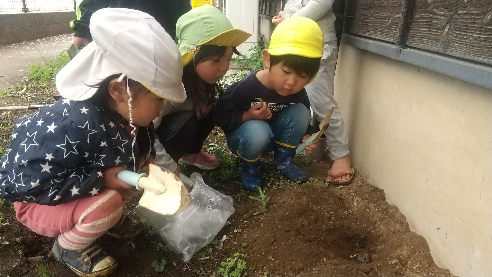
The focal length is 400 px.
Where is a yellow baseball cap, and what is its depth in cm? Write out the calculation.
Position in the image: (297, 38)
Endpoints: (270, 39), (322, 38)
Size in pixels = √((322 − 270)² + (39 − 38)²) = 52 px
Real size ≈ 15.7 cm
Distance = focal length × real size ÷ size in pixels = 400 × 15.7 ÷ 52 = 120.8 cm
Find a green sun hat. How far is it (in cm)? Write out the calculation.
Position in the image: (205, 31)
Endpoints: (176, 34), (251, 34)
Size in pixels = 251 − 176 = 75 px
Real size ≈ 22.2 cm
Distance = focal length × real size ÷ size in pixels = 400 × 22.2 ÷ 75 = 118.4 cm
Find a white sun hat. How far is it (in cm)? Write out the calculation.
Position in the image: (124, 56)
Endpoints: (60, 70), (179, 53)
Size in pixels = √((179 − 60)² + (70 − 53)²) = 120 px
Real size ≈ 26.3 cm
Distance = focal length × real size ÷ size in pixels = 400 × 26.3 ÷ 120 = 87.7 cm
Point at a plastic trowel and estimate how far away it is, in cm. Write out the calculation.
Position in the image: (158, 189)
Endpoints: (120, 171), (189, 205)
Size in pixels = √((189 − 120)² + (205 − 171)²) = 77 px
Real size ≈ 16.6 cm
Distance = focal length × real size ÷ size in pixels = 400 × 16.6 ÷ 77 = 86.2 cm
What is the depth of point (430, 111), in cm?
105.3
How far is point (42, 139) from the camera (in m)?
0.868
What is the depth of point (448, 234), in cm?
100.4
